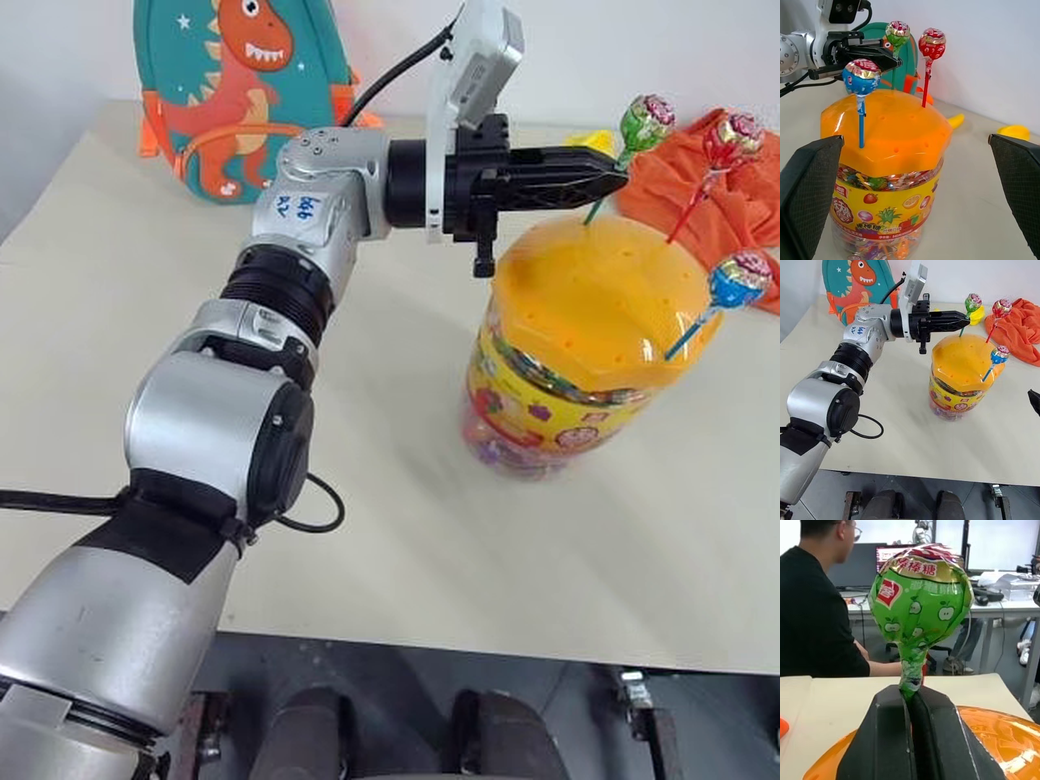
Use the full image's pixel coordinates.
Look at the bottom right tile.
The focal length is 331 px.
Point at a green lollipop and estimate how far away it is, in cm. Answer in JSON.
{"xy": [920, 598], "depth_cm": 9.1}
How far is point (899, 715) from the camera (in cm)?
8.0
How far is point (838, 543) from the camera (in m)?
0.96
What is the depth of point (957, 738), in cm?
7.1
